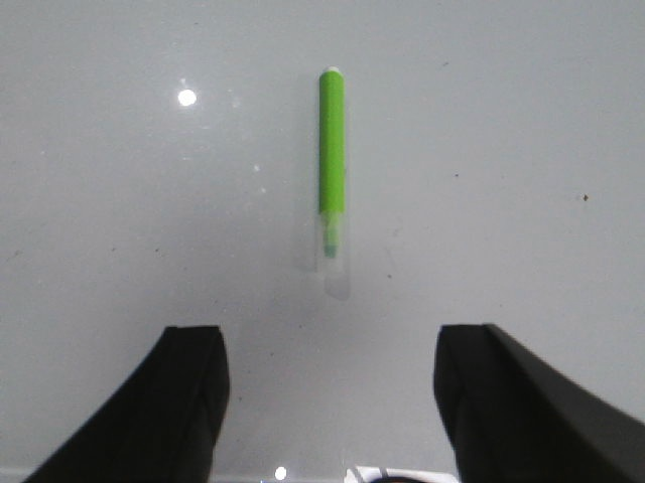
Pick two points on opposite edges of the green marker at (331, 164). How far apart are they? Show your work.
Actual span ~ 12.4 cm
Edges: (331, 67), (331, 258)
Span in the image = 258 - 67 = 191 px
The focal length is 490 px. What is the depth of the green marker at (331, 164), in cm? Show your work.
Depth = focal length * actual span / span in the image = 490 * 12.4 / 191 = 31.8 cm
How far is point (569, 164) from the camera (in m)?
0.320
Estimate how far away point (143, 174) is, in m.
0.313
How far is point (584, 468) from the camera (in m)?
0.070
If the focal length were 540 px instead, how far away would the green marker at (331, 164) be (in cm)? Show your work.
Depth = focal length * actual span / span in the image = 540 * 12.4 / 191 = 35.1 cm
